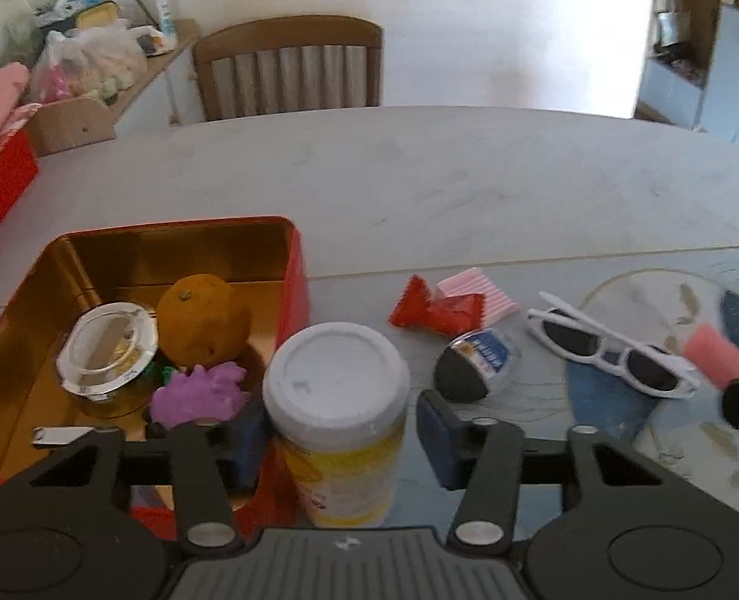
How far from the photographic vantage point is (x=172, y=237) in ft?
0.901

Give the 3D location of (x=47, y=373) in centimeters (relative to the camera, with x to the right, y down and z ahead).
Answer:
(-21.3, 5.1, 24.8)

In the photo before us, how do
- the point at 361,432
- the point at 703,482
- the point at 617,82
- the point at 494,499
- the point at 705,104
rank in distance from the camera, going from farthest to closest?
the point at 705,104 → the point at 617,82 → the point at 703,482 → the point at 361,432 → the point at 494,499

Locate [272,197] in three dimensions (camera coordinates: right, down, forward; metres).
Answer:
(-0.086, -0.091, 0.396)

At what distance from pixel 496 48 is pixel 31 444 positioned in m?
1.268

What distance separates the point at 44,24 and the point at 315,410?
91.4cm

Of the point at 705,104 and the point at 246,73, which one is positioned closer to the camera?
the point at 246,73

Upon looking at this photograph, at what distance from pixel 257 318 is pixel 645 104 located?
3.205m

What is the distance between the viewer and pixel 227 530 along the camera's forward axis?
0.060 m

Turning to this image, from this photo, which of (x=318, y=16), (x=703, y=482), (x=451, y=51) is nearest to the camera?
(x=703, y=482)

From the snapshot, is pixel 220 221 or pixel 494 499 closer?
pixel 494 499

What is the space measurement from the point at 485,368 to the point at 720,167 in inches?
20.74

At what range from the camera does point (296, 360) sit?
0.440 ft

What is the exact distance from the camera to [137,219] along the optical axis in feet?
1.253

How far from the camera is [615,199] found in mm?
397

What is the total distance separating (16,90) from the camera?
1.180 ft

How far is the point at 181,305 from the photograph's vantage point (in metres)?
0.222

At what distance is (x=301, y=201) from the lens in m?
0.391

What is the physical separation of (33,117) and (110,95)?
0.441 feet

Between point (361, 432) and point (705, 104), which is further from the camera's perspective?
point (705, 104)

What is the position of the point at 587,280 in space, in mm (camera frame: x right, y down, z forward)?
(164, -14, 318)

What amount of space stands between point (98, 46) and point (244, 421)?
0.718 metres

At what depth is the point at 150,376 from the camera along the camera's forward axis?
23.4 centimetres
